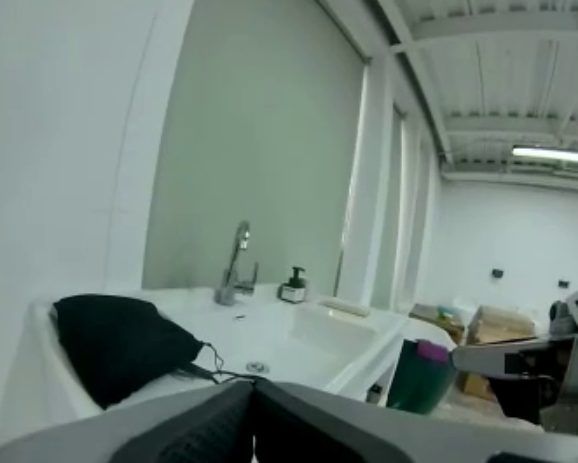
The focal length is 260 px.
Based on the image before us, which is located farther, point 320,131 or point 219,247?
point 320,131

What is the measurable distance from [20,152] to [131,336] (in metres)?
0.429

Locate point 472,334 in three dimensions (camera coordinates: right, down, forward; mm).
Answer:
(1832, 968, 2283)

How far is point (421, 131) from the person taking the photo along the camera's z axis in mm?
3136

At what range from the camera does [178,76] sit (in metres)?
0.754

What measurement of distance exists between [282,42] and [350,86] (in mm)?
797

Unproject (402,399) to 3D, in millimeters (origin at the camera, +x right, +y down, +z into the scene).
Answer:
(623, 862, 1207)

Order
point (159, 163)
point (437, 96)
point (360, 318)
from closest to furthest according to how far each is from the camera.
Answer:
point (159, 163) < point (360, 318) < point (437, 96)

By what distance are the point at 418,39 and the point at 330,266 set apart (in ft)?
6.405

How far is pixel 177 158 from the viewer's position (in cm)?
78.5

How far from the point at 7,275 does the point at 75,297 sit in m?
0.170

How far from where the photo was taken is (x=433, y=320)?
2.134m

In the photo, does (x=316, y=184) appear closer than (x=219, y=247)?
No

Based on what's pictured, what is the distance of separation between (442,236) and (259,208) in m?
4.241

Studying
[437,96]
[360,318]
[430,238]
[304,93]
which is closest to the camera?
[360,318]

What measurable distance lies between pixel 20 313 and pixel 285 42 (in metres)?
1.484

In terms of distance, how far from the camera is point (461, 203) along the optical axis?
4.261 m

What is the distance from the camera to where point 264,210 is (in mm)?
1152

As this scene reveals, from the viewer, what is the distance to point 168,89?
0.603 m

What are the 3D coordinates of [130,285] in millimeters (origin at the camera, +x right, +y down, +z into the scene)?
(-383, 129, 558)

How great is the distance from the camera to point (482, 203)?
411.4 cm

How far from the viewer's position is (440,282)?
13.957ft

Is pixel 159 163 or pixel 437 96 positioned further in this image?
pixel 437 96
